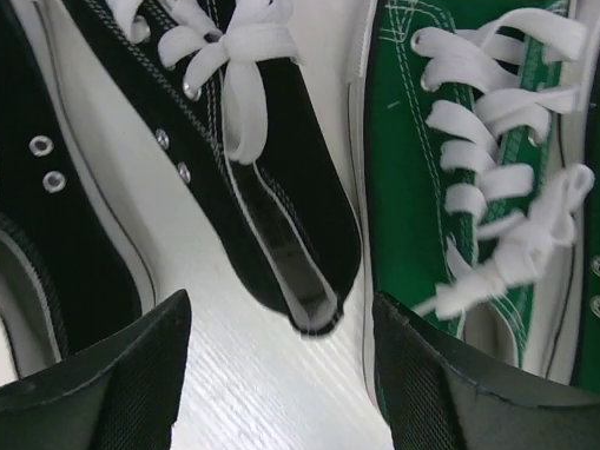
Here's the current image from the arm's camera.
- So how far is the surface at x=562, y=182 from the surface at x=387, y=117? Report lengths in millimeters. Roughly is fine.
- Around 74 mm, point to point.
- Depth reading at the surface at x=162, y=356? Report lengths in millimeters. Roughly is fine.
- 113 mm or so.
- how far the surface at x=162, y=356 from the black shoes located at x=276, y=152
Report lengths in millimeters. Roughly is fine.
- It comes to 92 mm.
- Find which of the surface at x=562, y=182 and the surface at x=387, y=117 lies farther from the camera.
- The more distant is the surface at x=387, y=117.
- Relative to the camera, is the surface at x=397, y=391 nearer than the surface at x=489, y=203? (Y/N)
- Y
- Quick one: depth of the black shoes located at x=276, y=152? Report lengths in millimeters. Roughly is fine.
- It's roughly 177 mm from the lens.
